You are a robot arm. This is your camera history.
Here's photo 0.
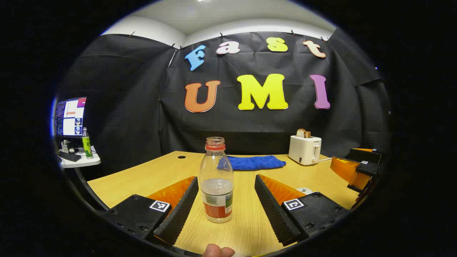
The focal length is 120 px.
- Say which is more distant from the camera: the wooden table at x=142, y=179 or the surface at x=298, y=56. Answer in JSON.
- {"value": "surface at x=298, y=56"}
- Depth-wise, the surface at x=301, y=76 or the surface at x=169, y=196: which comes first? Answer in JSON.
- {"value": "surface at x=169, y=196"}
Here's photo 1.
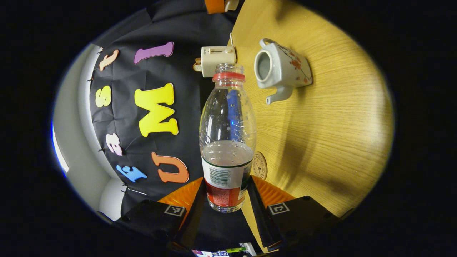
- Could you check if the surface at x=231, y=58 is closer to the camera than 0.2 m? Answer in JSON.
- {"value": false}
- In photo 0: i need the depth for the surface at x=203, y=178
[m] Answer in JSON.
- {"value_m": 0.16}
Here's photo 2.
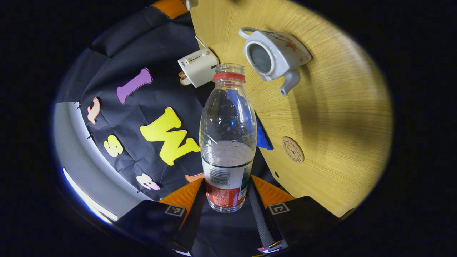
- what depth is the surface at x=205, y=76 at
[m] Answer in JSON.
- {"value_m": 0.40}
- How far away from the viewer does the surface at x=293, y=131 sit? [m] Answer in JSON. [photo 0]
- {"value_m": 0.68}
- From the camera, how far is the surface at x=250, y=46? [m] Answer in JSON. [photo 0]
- {"value_m": 0.74}
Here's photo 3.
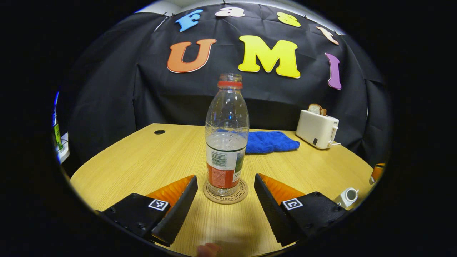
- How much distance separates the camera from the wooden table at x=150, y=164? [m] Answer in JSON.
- {"value_m": 0.24}
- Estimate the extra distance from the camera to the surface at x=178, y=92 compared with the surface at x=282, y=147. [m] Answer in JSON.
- {"value_m": 0.18}
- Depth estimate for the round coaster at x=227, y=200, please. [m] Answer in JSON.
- {"value_m": 0.16}
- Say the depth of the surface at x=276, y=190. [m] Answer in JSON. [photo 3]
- {"value_m": 0.10}
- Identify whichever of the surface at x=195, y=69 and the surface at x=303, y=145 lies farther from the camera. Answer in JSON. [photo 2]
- {"value": "surface at x=195, y=69"}
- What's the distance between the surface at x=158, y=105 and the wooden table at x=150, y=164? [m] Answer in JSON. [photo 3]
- {"value_m": 0.48}
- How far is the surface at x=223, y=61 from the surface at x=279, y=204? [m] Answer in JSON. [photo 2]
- {"value_m": 0.50}
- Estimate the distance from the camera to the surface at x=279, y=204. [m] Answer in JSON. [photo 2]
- {"value_m": 0.07}
